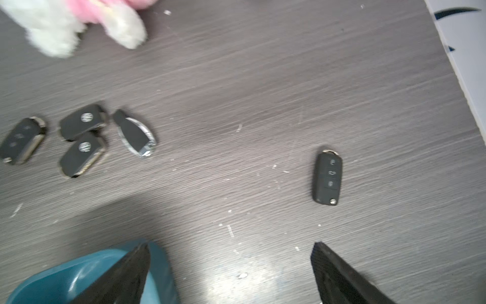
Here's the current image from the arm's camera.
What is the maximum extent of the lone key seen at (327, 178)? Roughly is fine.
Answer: about 70 millimetres
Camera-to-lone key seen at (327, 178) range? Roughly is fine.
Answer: about 225 millimetres
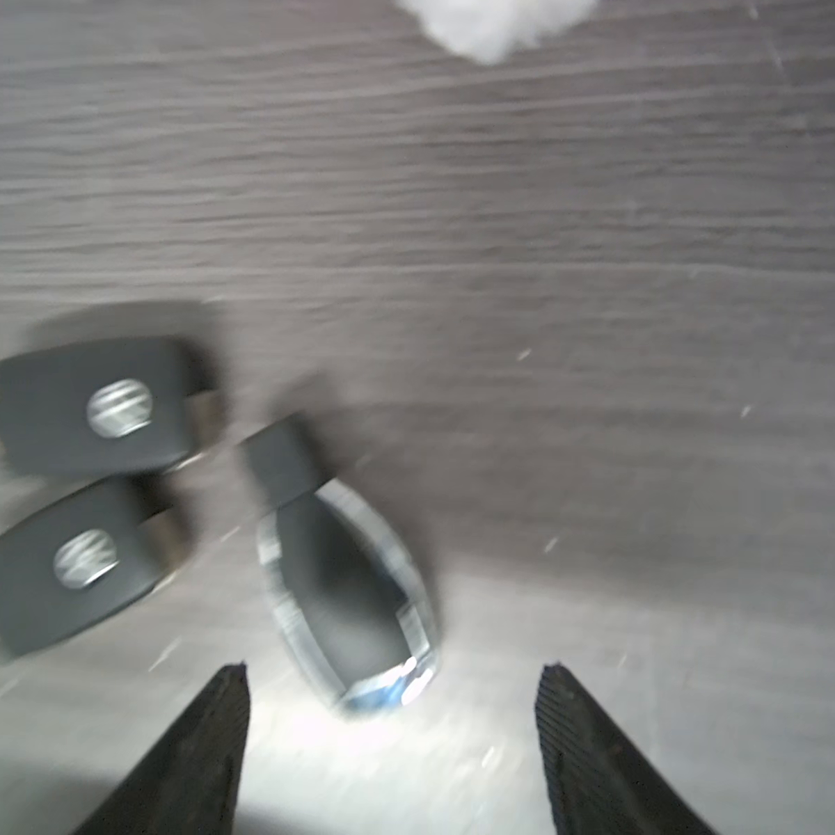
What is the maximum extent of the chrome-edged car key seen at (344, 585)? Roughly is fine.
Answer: about 73 millimetres
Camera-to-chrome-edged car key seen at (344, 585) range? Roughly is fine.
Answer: about 115 millimetres
